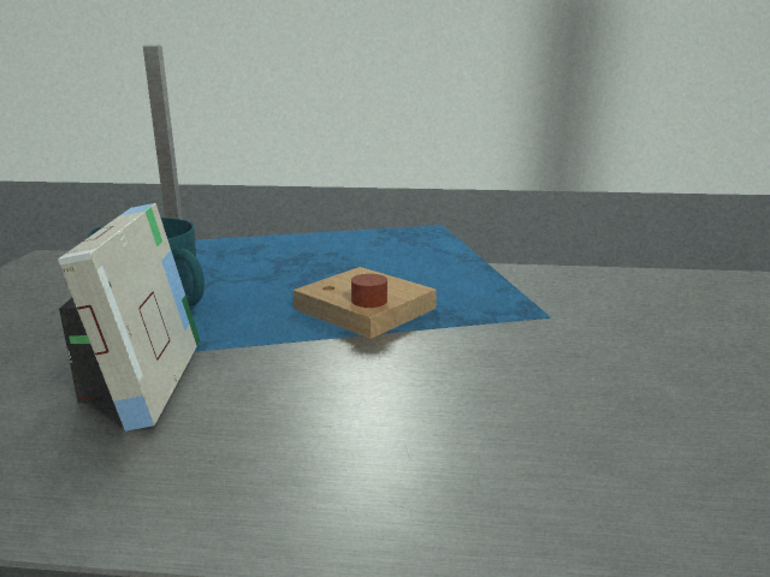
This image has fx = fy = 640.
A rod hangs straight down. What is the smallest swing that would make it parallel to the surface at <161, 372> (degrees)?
10
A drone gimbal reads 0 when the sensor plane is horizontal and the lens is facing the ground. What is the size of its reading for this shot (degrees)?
69
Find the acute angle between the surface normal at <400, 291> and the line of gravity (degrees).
0
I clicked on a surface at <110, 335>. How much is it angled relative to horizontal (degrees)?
90
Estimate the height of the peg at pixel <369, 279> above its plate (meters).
0.02
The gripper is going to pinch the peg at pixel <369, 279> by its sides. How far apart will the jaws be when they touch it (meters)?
0.03
